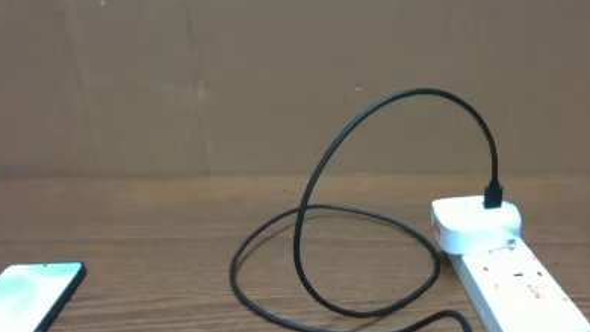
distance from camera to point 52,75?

In this image, the depth of point 52,75 is roughly 628 mm.

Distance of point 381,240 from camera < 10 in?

no

